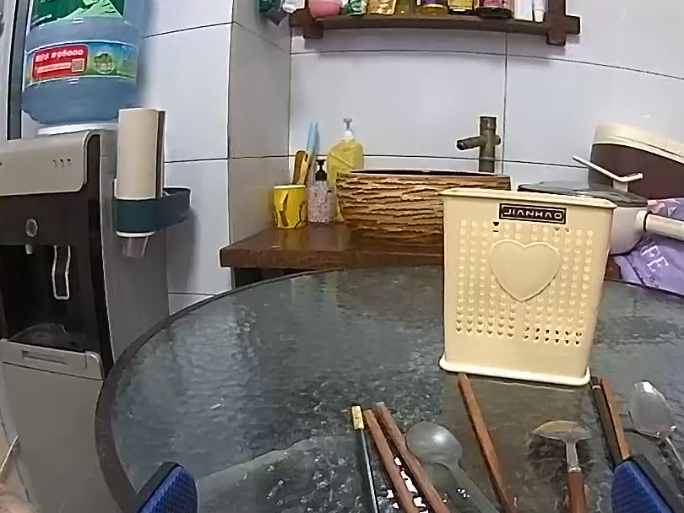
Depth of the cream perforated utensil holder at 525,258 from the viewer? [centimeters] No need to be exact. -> Approximately 41 centimeters.
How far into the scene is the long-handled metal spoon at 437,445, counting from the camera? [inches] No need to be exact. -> 13 inches or so.
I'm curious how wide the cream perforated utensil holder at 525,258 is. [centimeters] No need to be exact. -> My estimate is 13 centimeters.
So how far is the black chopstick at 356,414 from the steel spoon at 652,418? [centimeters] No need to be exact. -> approx 22 centimeters
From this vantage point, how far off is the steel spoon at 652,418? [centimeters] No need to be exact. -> 35 centimeters, roughly.
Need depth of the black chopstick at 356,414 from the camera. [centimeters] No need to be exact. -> 37 centimeters from the camera.
